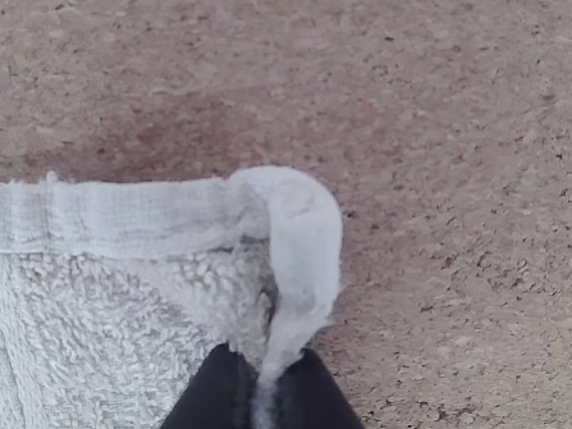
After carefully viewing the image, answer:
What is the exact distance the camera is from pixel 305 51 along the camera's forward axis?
3.68 inches

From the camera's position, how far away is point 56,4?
0.298 ft

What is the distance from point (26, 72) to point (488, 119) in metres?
0.07

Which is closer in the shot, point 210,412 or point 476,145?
point 210,412

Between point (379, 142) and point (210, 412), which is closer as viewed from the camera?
point (210, 412)

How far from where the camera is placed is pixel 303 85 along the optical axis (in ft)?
0.31

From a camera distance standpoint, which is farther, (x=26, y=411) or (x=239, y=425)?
(x=26, y=411)

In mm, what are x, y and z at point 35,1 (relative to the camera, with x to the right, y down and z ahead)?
(-36, -30, 91)

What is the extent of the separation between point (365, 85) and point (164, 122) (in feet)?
0.09

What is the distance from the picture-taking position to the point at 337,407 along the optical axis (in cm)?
7.1

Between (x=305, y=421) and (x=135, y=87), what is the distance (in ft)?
0.17

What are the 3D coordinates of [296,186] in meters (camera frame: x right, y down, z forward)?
(0.001, -0.004, 0.096)

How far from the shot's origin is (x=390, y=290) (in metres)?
0.10

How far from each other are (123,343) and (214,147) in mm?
32

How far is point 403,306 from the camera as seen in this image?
103 mm

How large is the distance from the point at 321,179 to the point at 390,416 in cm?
4.0

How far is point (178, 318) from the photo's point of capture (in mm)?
99

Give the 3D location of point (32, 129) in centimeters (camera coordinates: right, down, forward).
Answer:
(-3.6, -1.2, 9.5)

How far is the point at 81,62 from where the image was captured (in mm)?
93

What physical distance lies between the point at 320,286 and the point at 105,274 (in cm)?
3.0

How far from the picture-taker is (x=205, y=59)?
0.09m
